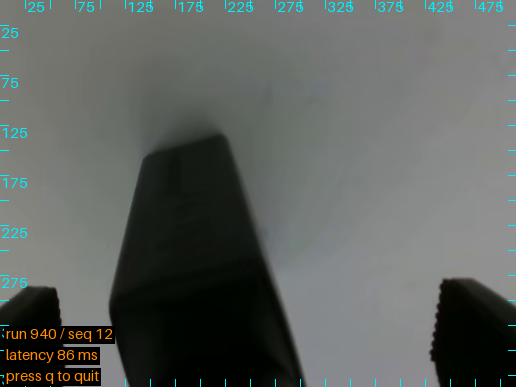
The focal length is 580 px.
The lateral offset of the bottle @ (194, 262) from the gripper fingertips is 12 millimetres to the left.
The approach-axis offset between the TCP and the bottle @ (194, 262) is 8 millimetres.
